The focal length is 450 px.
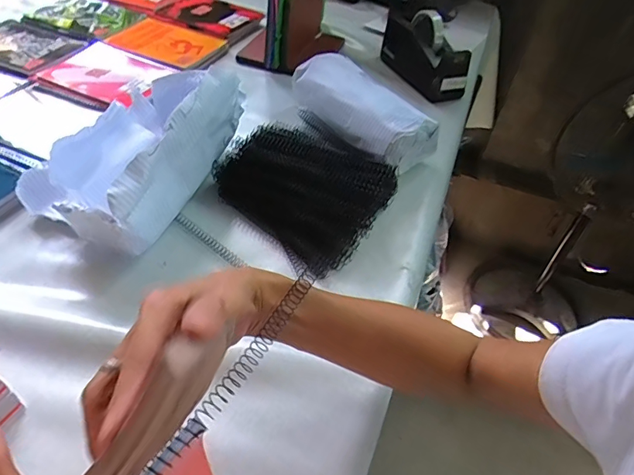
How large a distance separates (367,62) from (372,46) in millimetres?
47

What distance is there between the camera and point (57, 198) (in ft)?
1.873

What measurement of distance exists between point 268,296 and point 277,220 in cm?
26.1

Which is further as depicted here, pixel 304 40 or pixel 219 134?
pixel 304 40

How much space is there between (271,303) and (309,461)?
0.164 metres

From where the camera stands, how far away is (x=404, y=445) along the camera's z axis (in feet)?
3.960

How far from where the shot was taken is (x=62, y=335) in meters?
0.453

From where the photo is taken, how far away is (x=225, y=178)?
62.3cm

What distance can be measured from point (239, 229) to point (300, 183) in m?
0.100

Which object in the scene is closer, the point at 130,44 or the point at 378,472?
the point at 130,44

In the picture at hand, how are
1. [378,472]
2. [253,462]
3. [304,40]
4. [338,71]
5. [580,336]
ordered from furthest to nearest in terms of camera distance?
1. [378,472]
2. [304,40]
3. [338,71]
4. [253,462]
5. [580,336]

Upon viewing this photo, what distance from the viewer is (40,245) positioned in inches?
21.73

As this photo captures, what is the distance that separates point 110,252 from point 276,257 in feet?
0.652

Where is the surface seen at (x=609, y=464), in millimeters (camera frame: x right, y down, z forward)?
(171, 133, 268)

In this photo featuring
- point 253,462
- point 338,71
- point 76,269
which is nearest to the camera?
point 253,462

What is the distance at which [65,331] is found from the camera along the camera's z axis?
45.6 cm

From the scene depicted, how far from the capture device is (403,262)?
22.78 inches

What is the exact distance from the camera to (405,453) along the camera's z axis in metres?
1.207

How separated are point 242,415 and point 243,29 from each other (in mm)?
851

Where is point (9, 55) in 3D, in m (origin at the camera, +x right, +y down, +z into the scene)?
(-0.593, -0.350, 0.867)

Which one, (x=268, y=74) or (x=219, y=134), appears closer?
(x=219, y=134)

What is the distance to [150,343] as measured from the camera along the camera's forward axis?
0.243 m

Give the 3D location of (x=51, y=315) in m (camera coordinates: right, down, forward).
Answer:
(-0.273, 0.080, 0.463)
